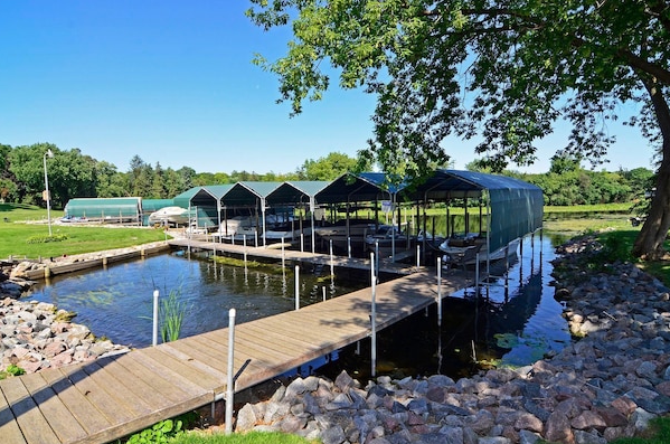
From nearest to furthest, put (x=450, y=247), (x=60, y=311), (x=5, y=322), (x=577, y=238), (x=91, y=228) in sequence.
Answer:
(x=5, y=322) < (x=60, y=311) < (x=450, y=247) < (x=577, y=238) < (x=91, y=228)

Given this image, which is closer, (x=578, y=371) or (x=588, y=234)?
(x=578, y=371)

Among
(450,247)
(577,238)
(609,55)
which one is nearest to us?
(609,55)

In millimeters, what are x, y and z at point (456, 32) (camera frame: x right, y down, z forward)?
(2789, -4325, 9052)

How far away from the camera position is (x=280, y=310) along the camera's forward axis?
1365 cm

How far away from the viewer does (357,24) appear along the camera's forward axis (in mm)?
7509

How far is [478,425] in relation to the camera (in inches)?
194

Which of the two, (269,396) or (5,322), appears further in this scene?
(5,322)

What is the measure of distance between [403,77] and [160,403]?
378 inches

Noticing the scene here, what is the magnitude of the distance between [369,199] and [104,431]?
2091 centimetres

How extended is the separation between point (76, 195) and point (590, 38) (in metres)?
73.9

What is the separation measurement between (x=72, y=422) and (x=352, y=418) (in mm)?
3256

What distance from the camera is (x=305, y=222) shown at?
29789mm

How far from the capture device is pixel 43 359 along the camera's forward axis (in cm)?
816

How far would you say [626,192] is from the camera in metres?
69.3

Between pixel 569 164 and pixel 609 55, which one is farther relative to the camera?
pixel 569 164

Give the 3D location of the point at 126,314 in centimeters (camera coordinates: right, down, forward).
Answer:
(-682, 304, 1314)

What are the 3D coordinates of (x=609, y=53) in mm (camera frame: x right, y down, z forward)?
(4581, -2823, 6592)

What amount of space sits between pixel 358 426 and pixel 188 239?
2397cm

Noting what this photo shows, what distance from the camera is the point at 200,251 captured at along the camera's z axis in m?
26.4

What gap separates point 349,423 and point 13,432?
370 centimetres

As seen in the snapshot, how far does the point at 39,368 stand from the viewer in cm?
764

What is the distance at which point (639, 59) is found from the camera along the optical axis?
779 cm
